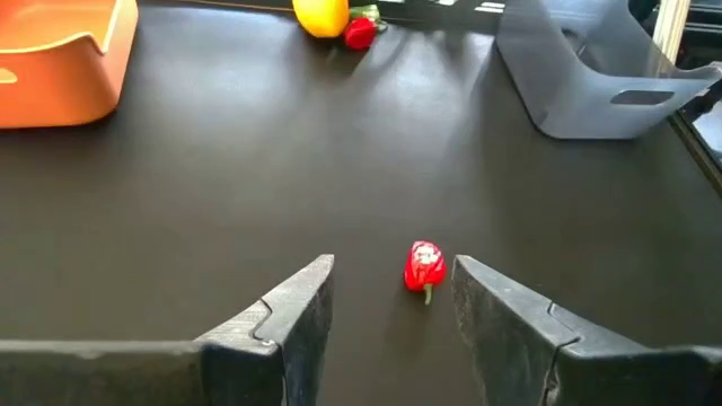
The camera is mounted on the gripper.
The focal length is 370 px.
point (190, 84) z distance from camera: 35 cm
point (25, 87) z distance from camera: 26 cm
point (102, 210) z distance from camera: 27 cm
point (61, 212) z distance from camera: 26 cm
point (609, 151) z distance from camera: 36 cm
